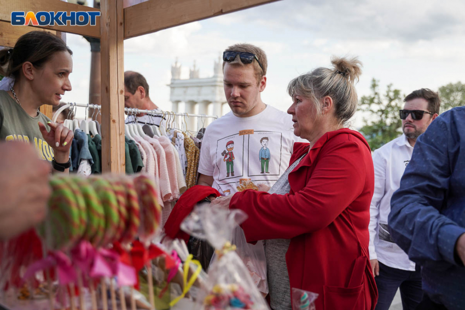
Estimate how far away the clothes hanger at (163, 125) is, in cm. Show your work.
Edge pixels: (162, 115), (163, 135)
Real size ≈ 21.8 cm
Size in the image = √((163 - 162)² + (135 - 115)²) = 20 px
Focal length ≈ 390 px
Distance from the camera = focal length · real size / size in the image = 390 · 21.8 / 20 = 425.1 cm
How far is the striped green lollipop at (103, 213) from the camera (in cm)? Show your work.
Edge pixels: (104, 174), (104, 245)
Real size ≈ 13.5 cm
Size in the image = 245 - 174 = 71 px
Distance from the camera = focal length · real size / size in the image = 390 · 13.5 / 71 = 74.2 cm
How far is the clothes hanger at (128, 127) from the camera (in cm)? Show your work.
Edge pixels: (128, 108), (129, 139)
Real size ≈ 29.1 cm
Size in the image = √((129 - 128)² + (139 - 108)²) = 31 px
Distance from the camera = focal length · real size / size in the image = 390 · 29.1 / 31 = 366.1 cm
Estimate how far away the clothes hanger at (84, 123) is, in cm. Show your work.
Edge pixels: (86, 115), (87, 133)
Real size ≈ 15.9 cm
Size in the image = √((87 - 86)² + (133 - 115)²) = 18 px
Distance from the camera = focal length · real size / size in the image = 390 · 15.9 / 18 = 344.5 cm
